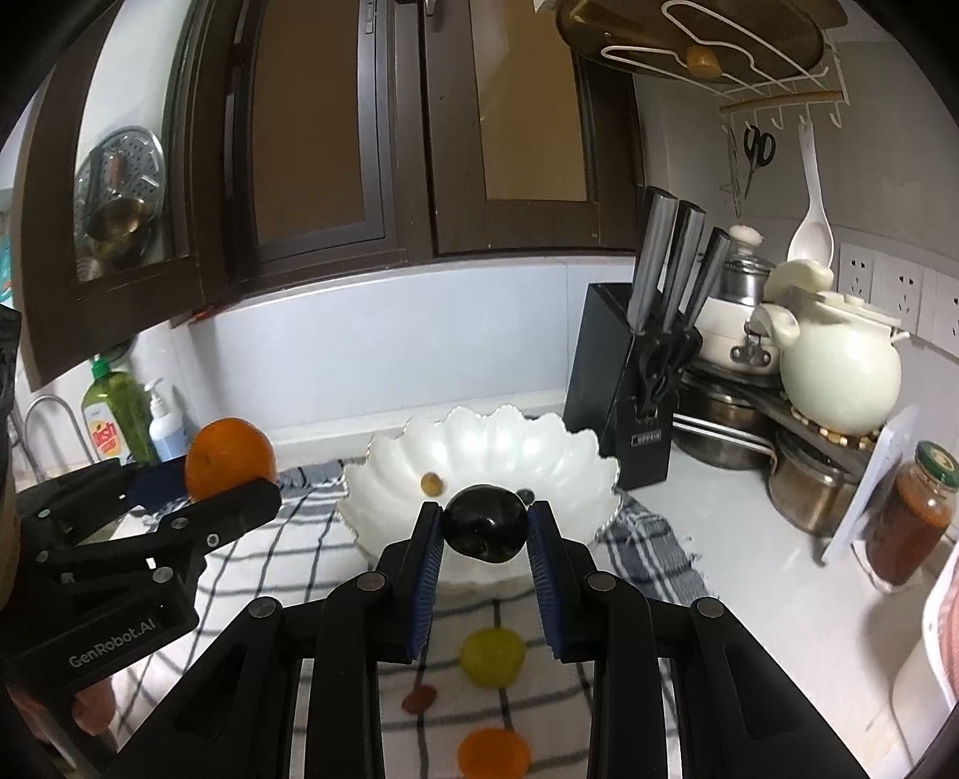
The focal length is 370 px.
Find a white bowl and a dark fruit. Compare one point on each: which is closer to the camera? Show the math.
White bowl: at (507, 450), depth ≈ 46.6 cm
Dark fruit: at (484, 523), depth ≈ 11.3 cm
Compare the depths: 11.3 < 46.6
Closer: dark fruit
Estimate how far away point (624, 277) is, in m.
0.499
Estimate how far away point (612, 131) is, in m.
0.450
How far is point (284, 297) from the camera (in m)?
0.422
